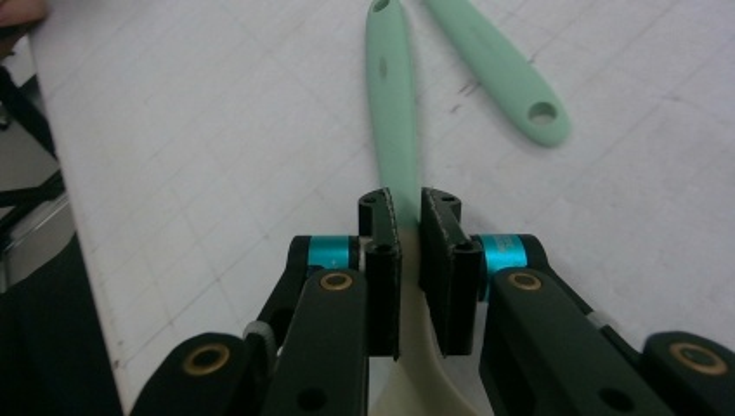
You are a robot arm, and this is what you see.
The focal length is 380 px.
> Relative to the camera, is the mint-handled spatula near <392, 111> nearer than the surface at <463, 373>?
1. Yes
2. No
2. No
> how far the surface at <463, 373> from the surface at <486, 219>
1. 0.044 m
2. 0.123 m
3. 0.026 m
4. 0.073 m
1. 0.044 m
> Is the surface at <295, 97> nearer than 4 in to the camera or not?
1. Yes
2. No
2. No
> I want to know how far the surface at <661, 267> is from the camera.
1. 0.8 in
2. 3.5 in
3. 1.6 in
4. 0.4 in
2. 3.5 in
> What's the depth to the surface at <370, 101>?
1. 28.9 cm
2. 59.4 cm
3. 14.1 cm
3. 14.1 cm
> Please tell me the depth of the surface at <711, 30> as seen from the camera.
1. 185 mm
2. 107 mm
2. 107 mm
